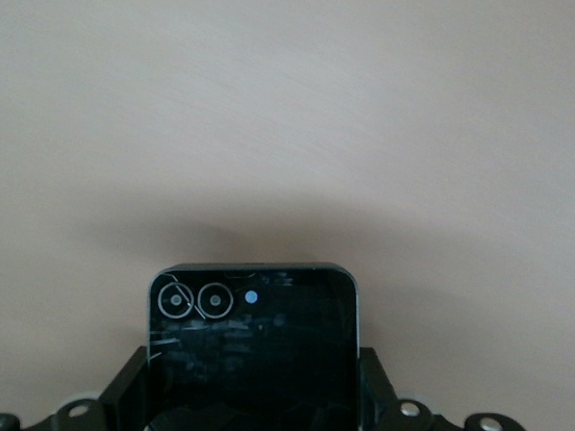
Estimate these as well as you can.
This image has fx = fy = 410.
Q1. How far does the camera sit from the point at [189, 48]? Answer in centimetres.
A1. around 18.8 centimetres

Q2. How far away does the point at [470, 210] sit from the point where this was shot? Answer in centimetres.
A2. around 20.0 centimetres

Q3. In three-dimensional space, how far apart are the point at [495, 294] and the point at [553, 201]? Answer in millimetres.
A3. around 54 millimetres

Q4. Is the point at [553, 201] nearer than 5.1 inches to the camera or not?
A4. no

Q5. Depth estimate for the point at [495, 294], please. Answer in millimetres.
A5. around 206 millimetres

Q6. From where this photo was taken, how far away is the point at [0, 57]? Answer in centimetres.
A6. around 18.8 centimetres

